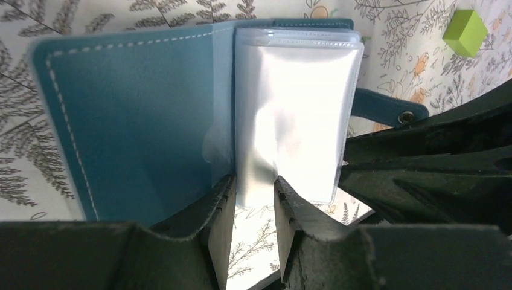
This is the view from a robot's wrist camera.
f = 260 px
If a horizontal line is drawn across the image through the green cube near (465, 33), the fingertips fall below it.
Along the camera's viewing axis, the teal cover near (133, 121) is 10 cm out.
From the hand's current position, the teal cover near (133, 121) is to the left.
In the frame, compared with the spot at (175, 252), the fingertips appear higher.
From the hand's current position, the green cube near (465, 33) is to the right.
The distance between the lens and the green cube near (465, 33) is 22 cm.
